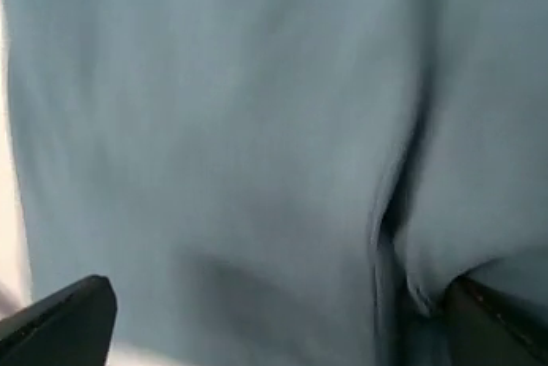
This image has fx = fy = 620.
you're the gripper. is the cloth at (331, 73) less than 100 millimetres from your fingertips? Yep.
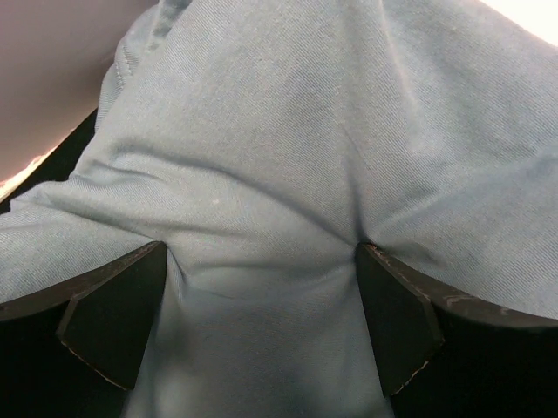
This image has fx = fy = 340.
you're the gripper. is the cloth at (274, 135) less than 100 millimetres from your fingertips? Yep.
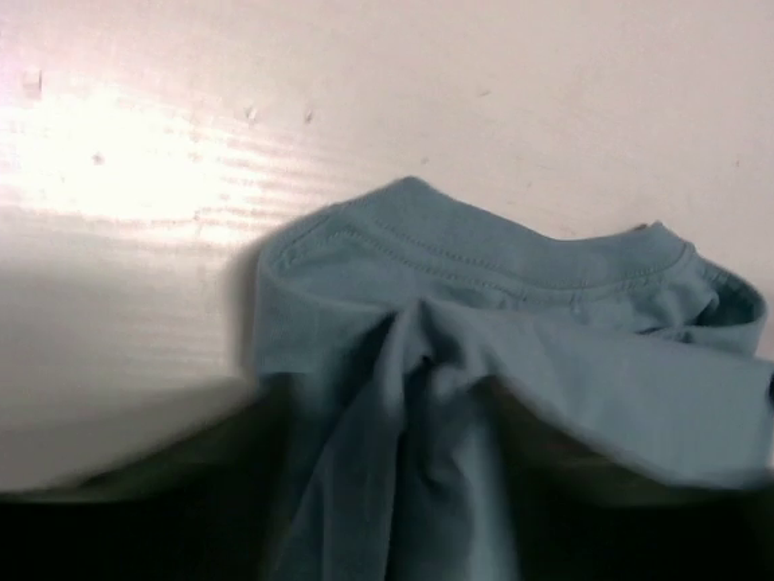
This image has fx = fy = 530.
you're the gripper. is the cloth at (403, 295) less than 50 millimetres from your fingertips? Yep.
